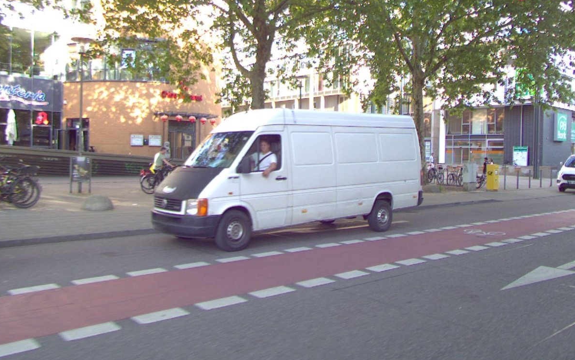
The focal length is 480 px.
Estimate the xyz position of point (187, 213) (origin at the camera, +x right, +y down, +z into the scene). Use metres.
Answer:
(-1.66, 0.53, 7.89)

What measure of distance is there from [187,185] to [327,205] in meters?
2.96

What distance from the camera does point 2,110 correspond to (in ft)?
115

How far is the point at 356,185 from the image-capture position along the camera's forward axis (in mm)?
10056

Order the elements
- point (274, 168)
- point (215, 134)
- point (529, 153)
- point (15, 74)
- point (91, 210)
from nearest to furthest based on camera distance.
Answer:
point (274, 168), point (215, 134), point (91, 210), point (15, 74), point (529, 153)

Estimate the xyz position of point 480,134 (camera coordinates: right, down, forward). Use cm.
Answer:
(2015, -458, 5046)

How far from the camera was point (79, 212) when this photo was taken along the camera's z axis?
1107cm

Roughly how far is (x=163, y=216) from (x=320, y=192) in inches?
119

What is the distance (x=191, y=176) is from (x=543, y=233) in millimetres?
7458

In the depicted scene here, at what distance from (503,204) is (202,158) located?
502 inches

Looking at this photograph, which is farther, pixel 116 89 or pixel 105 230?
pixel 116 89

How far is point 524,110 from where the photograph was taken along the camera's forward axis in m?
46.7

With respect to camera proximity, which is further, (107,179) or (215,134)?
(107,179)

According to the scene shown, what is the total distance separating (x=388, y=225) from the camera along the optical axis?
35.4 feet

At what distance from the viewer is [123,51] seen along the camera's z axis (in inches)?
789

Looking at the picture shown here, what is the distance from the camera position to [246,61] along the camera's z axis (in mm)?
22181

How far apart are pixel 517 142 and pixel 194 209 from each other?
46548 mm

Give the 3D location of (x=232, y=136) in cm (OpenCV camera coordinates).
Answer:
(-100, -75, 855)

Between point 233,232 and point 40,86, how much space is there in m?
35.0

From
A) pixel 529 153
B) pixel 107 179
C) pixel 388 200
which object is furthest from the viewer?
pixel 529 153

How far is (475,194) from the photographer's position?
20.1 meters

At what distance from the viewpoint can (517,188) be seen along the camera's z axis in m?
24.8

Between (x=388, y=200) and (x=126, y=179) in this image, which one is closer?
(x=388, y=200)
